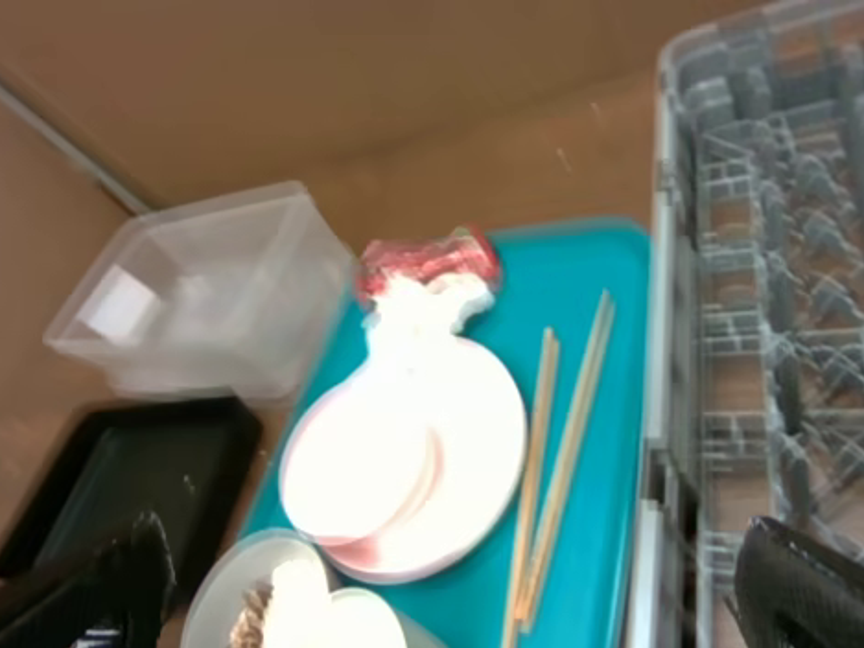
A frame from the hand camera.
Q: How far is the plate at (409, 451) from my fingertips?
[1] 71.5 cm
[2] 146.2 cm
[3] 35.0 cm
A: 3
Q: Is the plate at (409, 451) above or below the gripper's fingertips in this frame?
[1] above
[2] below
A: 1
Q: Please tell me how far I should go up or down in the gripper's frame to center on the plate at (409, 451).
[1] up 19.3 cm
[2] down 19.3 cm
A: 2
